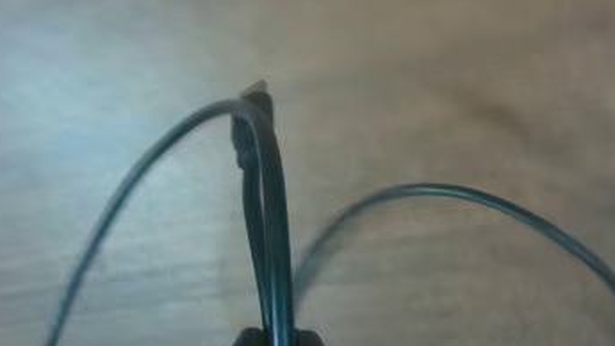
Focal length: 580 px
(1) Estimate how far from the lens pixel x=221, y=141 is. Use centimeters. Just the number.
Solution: 21.3
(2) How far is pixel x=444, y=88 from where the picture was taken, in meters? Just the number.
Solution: 0.192
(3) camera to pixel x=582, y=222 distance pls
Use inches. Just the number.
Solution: 7.3
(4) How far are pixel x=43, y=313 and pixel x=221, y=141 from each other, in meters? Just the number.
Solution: 0.108
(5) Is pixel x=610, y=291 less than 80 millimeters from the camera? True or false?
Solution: False.
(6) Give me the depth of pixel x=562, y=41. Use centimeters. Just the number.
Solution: 18.2
